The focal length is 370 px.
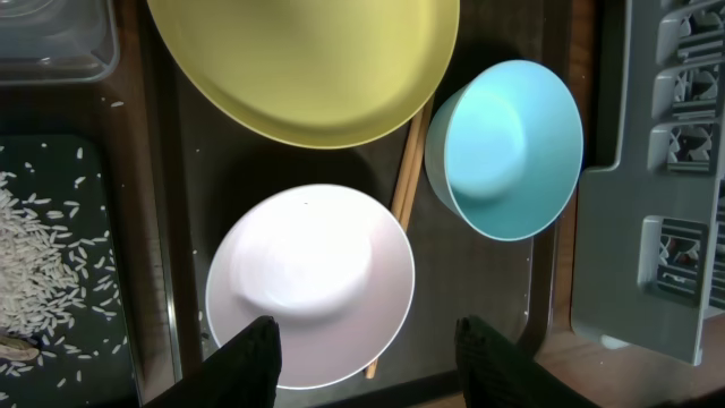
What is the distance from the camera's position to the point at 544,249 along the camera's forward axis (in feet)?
1.061

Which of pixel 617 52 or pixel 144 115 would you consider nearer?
pixel 144 115

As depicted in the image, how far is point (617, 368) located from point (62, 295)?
1.638ft

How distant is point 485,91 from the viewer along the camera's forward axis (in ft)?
0.902

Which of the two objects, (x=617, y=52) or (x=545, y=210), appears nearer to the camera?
(x=545, y=210)

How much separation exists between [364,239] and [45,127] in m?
0.189

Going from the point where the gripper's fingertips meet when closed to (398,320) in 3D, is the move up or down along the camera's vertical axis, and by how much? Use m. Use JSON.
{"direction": "down", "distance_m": 0.038}

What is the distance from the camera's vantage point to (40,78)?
0.181 metres

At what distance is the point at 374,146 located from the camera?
0.839 ft

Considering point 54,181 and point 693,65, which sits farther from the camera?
point 693,65

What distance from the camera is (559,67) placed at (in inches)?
12.07

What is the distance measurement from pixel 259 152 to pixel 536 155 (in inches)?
8.24

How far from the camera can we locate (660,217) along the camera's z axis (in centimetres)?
28.0

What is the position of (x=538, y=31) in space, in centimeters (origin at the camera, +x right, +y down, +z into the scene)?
(14.0, -14.0, 29.4)

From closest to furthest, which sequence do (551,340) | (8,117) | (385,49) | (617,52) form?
(8,117)
(385,49)
(617,52)
(551,340)

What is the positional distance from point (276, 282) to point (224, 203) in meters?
0.061

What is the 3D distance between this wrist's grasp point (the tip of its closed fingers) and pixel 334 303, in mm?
166

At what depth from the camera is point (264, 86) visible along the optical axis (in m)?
0.224

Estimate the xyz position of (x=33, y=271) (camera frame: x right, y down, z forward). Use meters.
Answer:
(-0.175, 0.035, 0.192)

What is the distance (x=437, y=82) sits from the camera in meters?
0.247

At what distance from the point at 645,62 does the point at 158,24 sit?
0.336 meters

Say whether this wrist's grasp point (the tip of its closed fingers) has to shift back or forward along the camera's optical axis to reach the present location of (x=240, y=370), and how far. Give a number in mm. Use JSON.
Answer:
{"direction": "back", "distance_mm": 28}

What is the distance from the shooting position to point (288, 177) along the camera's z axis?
0.778ft

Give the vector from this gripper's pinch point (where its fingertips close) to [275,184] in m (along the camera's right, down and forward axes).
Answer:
(-0.056, -0.047, 0.139)

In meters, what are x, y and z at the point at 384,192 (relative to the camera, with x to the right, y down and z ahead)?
(0.014, -0.009, 0.263)

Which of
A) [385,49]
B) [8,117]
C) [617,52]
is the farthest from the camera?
[617,52]

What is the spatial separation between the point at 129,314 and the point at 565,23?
0.383m
